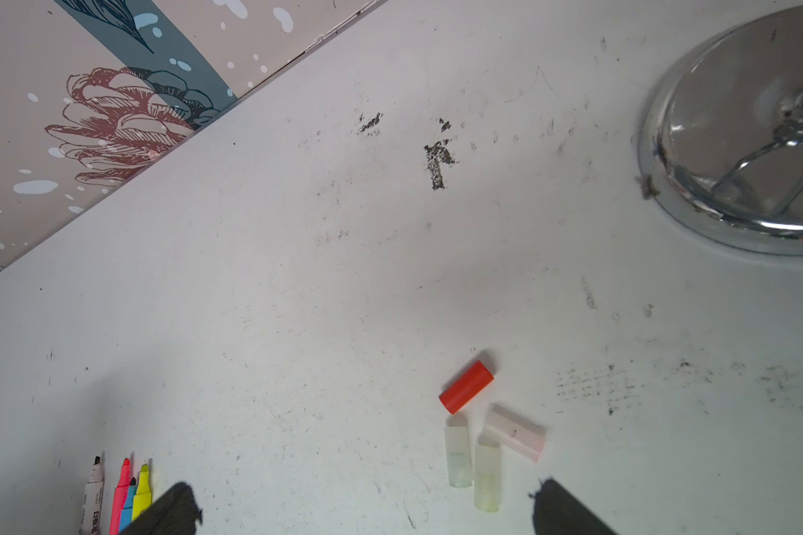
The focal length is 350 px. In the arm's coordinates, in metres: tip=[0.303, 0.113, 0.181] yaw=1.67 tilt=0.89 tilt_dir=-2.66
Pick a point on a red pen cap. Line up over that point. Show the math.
Red pen cap: at (477, 377)
Going straight down, the gripper lands at: (464, 455)
Offset right in the image ≈ 0.016 m
Offset up in the image ≈ 0.047 m
Image right, in the arm's axes = (cos(yaw), sin(yaw)) = (cos(1.67), sin(1.67)) = (-0.099, 0.995)
Image up, in the arm's axes = (-sin(yaw), cos(yaw)) = (-0.995, -0.099)
Move = offset right × image right + offset up × image up = 0.016 × (-0.099, 0.995) + 0.047 × (-0.995, -0.099) = (-0.048, 0.011) m
Goal = tip + move = (0.303, 0.113) + (-0.048, 0.011) = (0.255, 0.124) m
Distance to move = √((-0.048)² + 0.011²) = 0.049 m
Lined up to begin with (within 0.02 m)? 0.049 ≥ 0.02, so no
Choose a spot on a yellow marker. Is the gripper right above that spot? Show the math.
Yellow marker: at (143, 478)
Going straight down, the gripper lands at: (464, 455)
Offset right in the image ≈ -0.321 m
Offset up in the image ≈ -0.025 m
Image right, in the arm's axes = (cos(yaw), sin(yaw)) = (cos(1.67), sin(1.67)) = (-0.099, 0.995)
Image up, in the arm's axes = (-sin(yaw), cos(yaw)) = (-0.995, -0.099)
Move = offset right × image right + offset up × image up = -0.321 × (-0.099, 0.995) + (-0.025) × (-0.995, -0.099) = (0.057, -0.317) m
Goal = tip + move = (0.303, 0.113) + (0.057, -0.317) = (0.360, -0.204) m
Distance to move = √(0.057² + (-0.317)²) = 0.322 m
Lined up (within 0.02 m)? 0.322 ≥ 0.02, so no
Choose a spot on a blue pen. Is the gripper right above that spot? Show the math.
Blue pen: at (126, 509)
Going straight down, the gripper lands at: (464, 455)
Offset right in the image ≈ -0.335 m
Offset up in the image ≈ -0.053 m
Image right, in the arm's axes = (cos(yaw), sin(yaw)) = (cos(1.67), sin(1.67)) = (-0.099, 0.995)
Image up, in the arm's axes = (-sin(yaw), cos(yaw)) = (-0.995, -0.099)
Move = offset right × image right + offset up × image up = -0.335 × (-0.099, 0.995) + (-0.053) × (-0.995, -0.099) = (0.086, -0.328) m
Goal = tip + move = (0.303, 0.113) + (0.086, -0.328) = (0.389, -0.215) m
Distance to move = √(0.086² + (-0.328)²) = 0.339 m
Lined up (within 0.02 m)? 0.339 ≥ 0.02, so no
